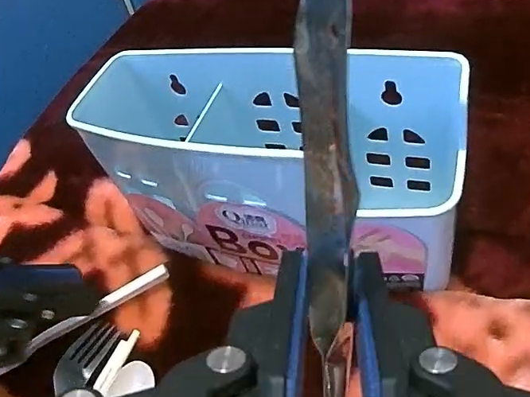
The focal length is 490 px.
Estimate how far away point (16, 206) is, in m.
0.340
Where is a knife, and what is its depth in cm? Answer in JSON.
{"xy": [322, 30], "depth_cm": 9.2}
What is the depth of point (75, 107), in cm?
23.3
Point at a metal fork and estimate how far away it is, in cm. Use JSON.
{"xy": [87, 354], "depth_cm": 23.2}
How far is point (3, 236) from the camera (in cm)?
31.5
